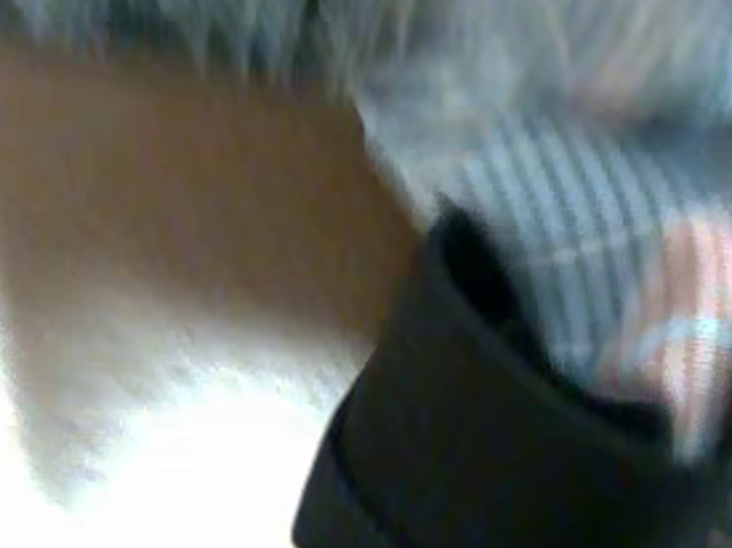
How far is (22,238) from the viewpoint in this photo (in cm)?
9.6

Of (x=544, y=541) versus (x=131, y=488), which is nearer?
(x=544, y=541)

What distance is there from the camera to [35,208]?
0.309 feet

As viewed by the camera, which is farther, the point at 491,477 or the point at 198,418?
the point at 198,418

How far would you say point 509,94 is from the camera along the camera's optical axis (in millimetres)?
91

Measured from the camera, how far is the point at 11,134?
0.298 ft

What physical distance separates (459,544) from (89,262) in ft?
0.16

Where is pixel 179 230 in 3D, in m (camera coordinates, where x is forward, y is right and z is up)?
(0.096, -0.019, 0.005)

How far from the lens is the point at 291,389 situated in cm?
10.6

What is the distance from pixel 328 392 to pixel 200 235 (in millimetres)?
25

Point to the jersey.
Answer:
[578,251]

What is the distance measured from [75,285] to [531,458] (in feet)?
0.17

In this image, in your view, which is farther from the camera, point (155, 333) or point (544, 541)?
point (155, 333)

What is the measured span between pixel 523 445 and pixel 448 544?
1.1cm

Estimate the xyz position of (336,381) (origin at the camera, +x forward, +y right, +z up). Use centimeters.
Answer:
(10.6, -0.3, -1.3)

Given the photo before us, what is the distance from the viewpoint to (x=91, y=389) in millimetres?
104

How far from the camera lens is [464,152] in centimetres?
9.1

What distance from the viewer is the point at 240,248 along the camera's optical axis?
0.10 metres
